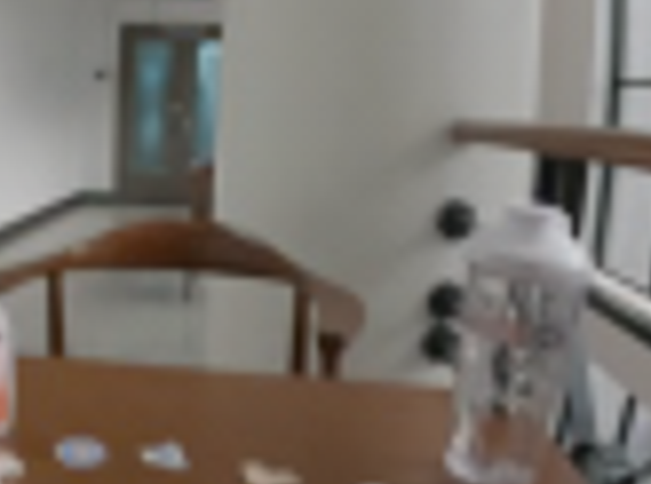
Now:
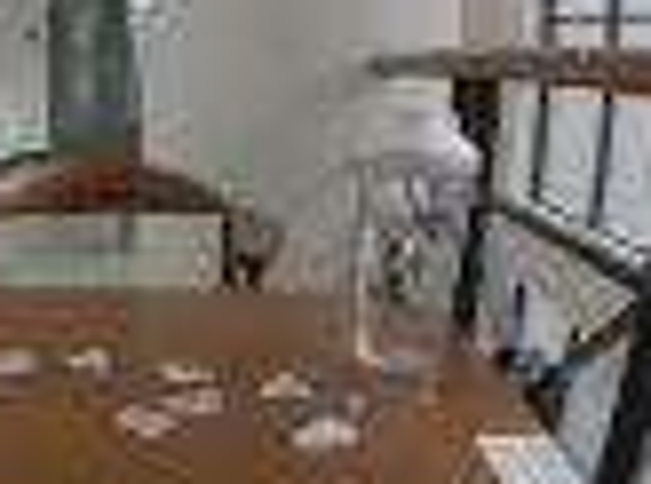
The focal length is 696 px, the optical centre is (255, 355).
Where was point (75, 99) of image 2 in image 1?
[143, 141]
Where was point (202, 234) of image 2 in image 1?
[273, 301]
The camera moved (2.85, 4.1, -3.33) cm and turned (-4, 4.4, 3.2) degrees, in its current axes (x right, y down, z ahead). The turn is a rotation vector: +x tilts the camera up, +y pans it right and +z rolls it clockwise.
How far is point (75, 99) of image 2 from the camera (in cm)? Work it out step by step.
In image 1: (143, 141)
Lens distortion: too large to triangulate
Depth by eye ~ 696.2 cm
